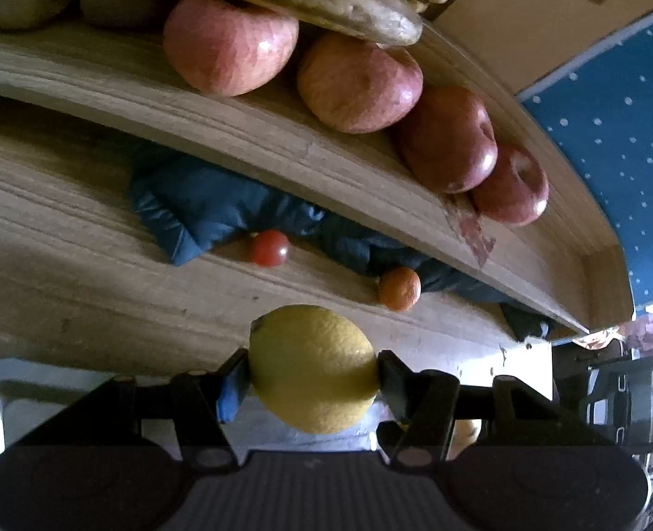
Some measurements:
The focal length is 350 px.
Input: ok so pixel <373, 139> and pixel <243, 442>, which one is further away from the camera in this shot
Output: pixel <373, 139>
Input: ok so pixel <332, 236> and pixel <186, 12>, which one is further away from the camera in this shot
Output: pixel <332, 236>
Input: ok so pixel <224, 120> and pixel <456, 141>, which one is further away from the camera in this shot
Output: pixel <456, 141>
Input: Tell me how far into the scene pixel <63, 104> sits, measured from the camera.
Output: 11.7 centimetres
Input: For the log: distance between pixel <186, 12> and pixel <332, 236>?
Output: 16.3 centimetres
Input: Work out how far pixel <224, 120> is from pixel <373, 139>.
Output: 9.8 centimetres
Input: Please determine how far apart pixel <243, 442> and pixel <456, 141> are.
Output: 23.1 centimetres
